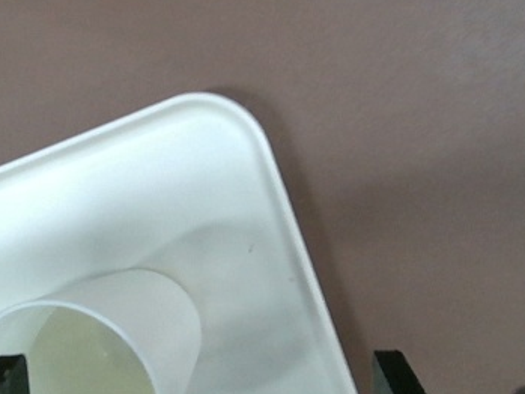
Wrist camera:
**How far does the tray near (206, 178) sit from the gripper fingertips?**
11.2 centimetres

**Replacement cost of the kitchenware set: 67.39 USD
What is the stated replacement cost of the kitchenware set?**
The stated replacement cost of the kitchenware set is 67.39 USD.

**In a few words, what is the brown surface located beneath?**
The white tray

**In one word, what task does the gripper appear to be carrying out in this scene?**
Pouring

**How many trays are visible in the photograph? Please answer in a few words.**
One tray

